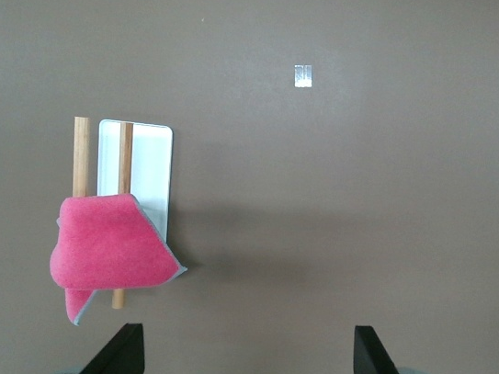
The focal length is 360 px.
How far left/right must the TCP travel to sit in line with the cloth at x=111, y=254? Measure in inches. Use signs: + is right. -7.3
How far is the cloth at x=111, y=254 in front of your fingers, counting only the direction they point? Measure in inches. 10.4
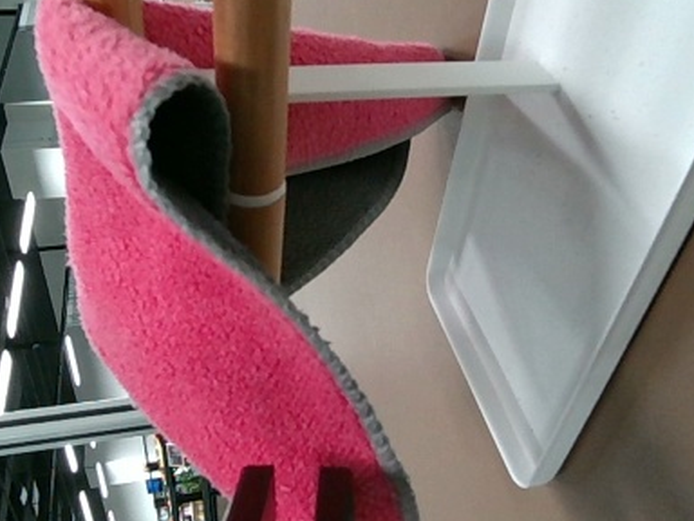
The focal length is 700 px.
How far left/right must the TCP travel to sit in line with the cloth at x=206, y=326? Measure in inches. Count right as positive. -0.8
